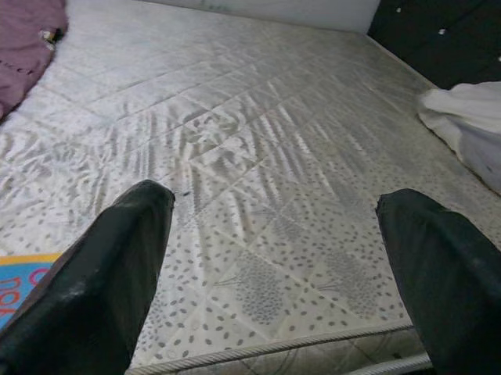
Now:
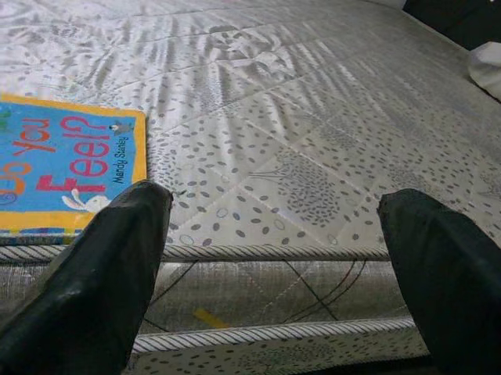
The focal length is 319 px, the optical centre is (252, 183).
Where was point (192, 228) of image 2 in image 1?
[174, 344]
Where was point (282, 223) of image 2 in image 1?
[239, 326]
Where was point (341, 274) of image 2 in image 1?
[280, 362]
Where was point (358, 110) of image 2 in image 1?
[308, 191]
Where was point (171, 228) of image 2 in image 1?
[160, 346]
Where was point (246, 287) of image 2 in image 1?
out of view
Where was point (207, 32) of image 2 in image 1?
[181, 123]
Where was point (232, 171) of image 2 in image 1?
[203, 284]
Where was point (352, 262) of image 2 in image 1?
[288, 351]
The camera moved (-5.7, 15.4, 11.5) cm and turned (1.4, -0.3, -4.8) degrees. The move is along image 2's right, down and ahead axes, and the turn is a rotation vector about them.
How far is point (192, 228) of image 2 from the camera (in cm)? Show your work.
In image 1: (174, 344)
Lens distortion: small
Without the rotation = (174, 344) rotated by (-1.4, 0.3, 4.8) degrees = (161, 347)
Disparity in y = 347 − 228 = 119 px
Pixels from centre = 347 − 183 = 164 px
Depth = (focal length × move down − pixels from centre × move ahead) ÷ disparity = (319 × 15.4 − 164 × 11.5) ÷ 119 = (4912.6 − 1886) ÷ 119 = 3026.6 ÷ 119 = 25.4 cm
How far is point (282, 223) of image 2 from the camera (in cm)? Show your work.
In image 1: (239, 326)
Lens distortion: small
Without the rotation = (239, 326) rotated by (-1.4, 0.3, 4.8) degrees = (228, 334)
Disparity in y = 334 − 223 = 111 px
Pixels from centre = 334 − 183 = 151 px
Depth = (focal length × move down − pixels from centre × move ahead) ÷ disparity = (319 × 15.4 − 151 × 11.5) ÷ 111 = (4912.6 − 1736.5) ÷ 111 = 3176.1 ÷ 111 = 28.6 cm
